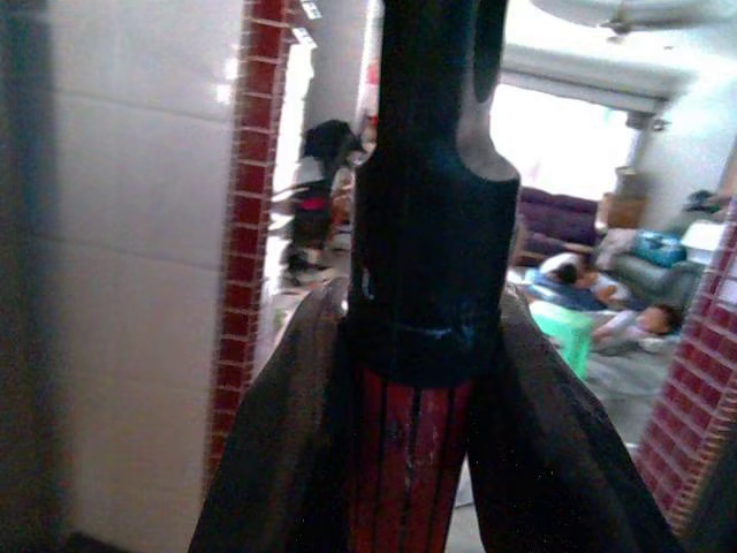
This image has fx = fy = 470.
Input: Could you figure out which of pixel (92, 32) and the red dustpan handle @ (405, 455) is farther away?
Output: Pixel (92, 32)
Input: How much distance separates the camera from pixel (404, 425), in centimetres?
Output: 7.2 cm
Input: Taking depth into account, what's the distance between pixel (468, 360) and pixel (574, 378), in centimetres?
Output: 1.4 cm
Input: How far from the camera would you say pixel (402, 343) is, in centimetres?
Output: 6.6 cm
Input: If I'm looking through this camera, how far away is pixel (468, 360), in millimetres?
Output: 66 mm
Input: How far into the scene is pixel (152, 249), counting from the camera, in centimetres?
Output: 74.3 cm
